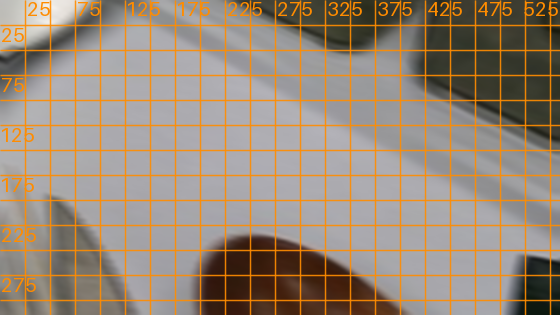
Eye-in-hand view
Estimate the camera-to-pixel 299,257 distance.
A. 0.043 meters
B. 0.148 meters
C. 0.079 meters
B
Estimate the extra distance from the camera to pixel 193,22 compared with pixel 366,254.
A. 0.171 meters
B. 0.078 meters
B
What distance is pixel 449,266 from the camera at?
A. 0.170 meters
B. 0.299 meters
A
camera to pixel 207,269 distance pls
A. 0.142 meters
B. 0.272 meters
A
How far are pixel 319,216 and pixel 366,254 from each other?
0.017 meters
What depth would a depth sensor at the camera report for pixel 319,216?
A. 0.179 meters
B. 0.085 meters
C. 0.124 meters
A
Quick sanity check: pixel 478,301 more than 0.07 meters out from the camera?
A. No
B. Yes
B
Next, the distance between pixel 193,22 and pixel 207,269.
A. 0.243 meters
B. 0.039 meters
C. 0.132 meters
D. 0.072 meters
C
